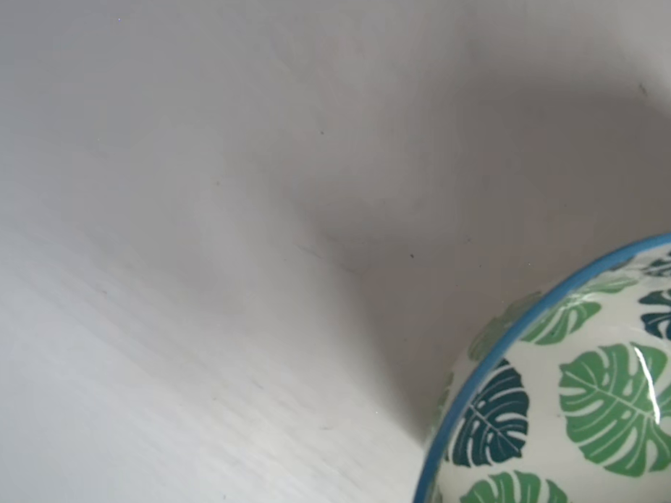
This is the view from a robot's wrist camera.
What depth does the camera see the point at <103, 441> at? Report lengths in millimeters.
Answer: 138 mm
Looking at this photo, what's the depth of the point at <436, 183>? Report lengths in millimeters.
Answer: 139 mm
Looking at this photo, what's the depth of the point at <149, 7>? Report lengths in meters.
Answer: 0.13 m
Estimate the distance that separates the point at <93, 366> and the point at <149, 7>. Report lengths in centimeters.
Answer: 9 cm
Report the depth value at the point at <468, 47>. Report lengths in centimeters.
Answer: 14 cm
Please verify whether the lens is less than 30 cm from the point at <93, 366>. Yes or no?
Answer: yes
